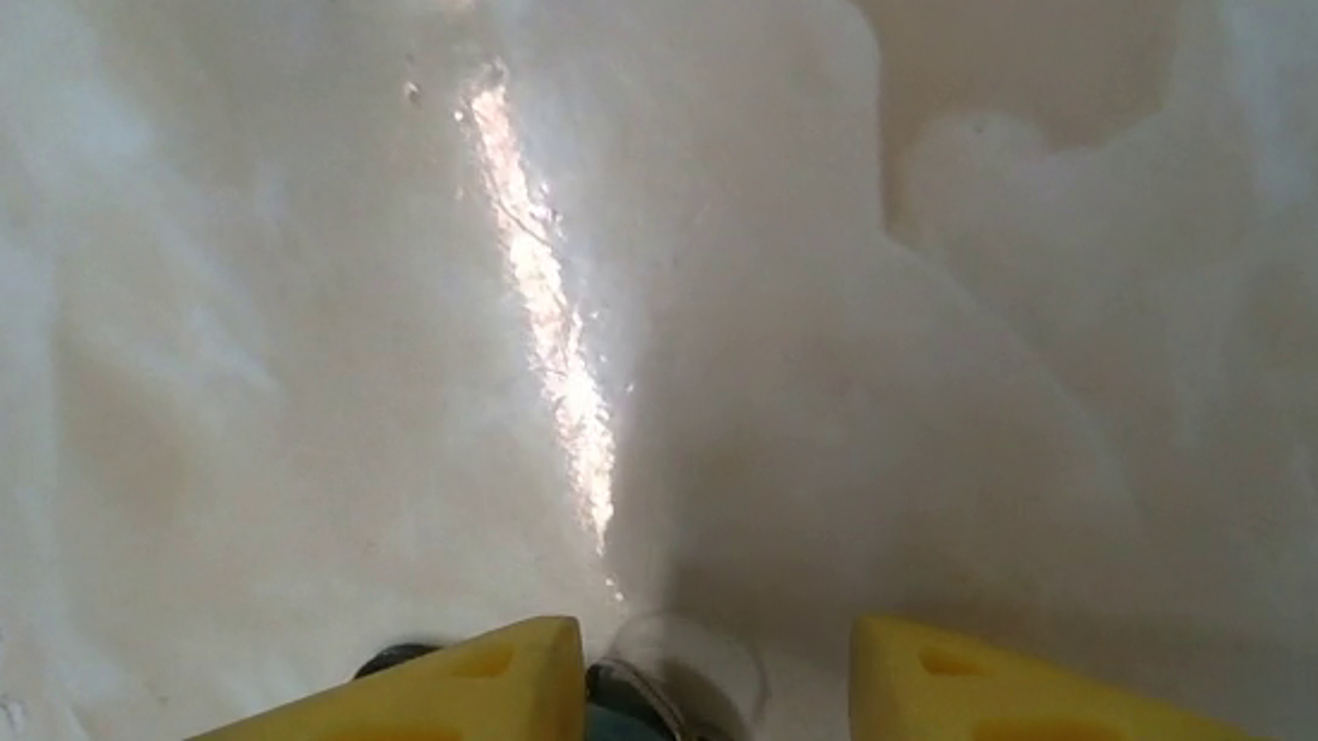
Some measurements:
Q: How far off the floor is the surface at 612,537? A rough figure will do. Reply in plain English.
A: Its height is 0 mm.
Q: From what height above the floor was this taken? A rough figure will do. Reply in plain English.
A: It's 83 mm up.
